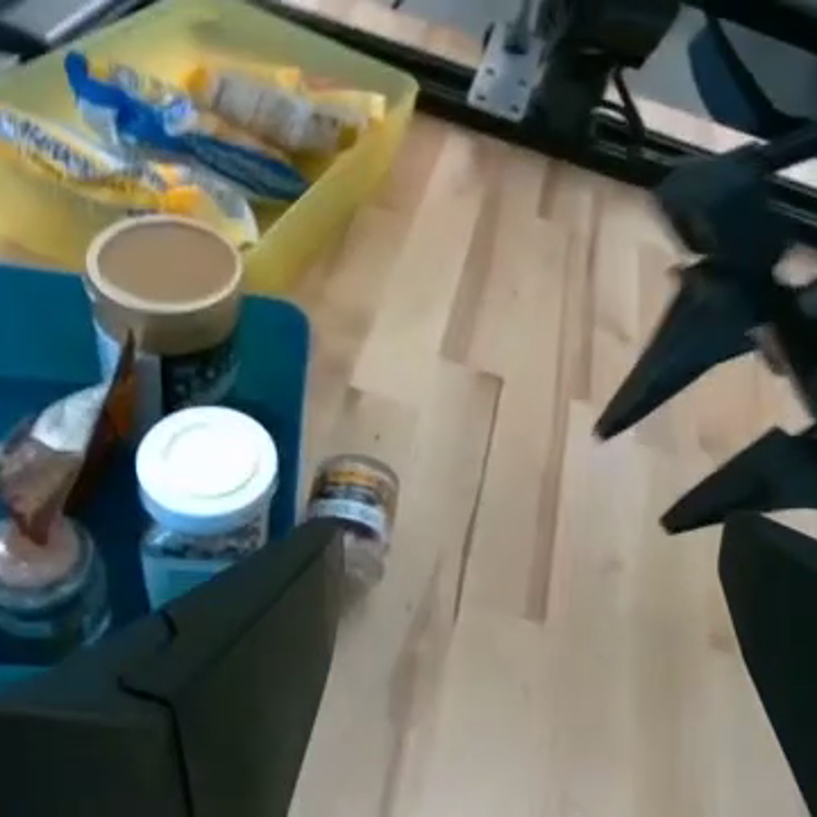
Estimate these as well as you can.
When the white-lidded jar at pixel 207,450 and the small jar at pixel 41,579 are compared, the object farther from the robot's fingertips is the small jar.
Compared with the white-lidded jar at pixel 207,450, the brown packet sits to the left in the photo.
